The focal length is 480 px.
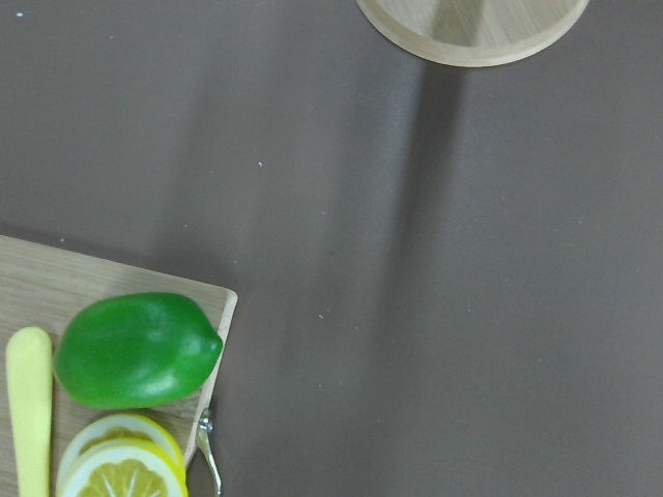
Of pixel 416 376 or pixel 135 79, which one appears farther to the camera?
pixel 135 79

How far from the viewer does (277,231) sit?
0.869 feet

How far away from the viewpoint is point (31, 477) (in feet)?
0.72

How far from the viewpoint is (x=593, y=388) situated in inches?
9.61

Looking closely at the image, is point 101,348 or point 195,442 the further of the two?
point 195,442

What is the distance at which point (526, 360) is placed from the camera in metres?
0.25

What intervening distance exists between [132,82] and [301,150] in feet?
0.36

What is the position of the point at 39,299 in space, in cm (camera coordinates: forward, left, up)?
(24.5, 15.0, -2.7)

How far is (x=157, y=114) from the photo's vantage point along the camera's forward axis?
11.04 inches

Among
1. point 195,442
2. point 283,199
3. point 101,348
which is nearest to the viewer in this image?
point 101,348

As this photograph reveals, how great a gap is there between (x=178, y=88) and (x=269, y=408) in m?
0.19

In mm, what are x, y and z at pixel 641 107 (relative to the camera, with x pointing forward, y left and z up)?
(271, -175, 79)

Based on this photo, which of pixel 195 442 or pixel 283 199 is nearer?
pixel 195 442

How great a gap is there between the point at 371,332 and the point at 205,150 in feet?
0.46

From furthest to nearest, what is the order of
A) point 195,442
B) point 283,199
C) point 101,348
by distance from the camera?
point 283,199, point 195,442, point 101,348

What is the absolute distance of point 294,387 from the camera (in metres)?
0.25

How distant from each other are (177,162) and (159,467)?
0.524 ft

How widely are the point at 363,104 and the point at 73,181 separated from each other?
172mm

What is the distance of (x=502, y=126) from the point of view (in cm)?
27.2

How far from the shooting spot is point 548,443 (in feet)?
0.79

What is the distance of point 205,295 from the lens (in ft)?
0.80

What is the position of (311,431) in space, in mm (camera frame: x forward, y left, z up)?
(245, 11, -94)

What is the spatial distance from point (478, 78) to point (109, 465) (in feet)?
0.91
